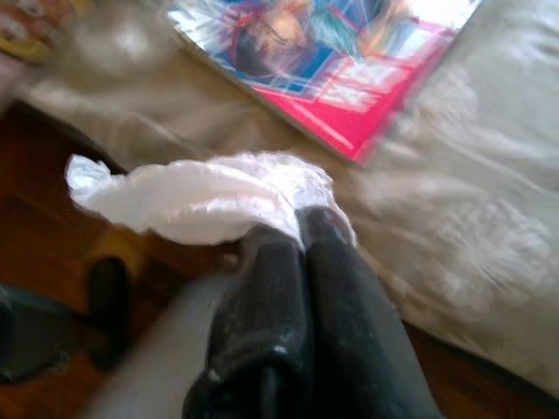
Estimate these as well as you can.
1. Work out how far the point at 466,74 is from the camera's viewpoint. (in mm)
About 249 mm from the camera.
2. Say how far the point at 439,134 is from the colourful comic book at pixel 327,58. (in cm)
About 9.6 cm, straight-line.
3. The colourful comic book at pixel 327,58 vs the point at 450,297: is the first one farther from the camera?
No.
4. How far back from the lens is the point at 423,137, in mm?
Its depth is about 246 mm.
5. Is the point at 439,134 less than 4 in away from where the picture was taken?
No.
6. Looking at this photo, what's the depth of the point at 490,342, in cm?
It's about 29.6 cm away.
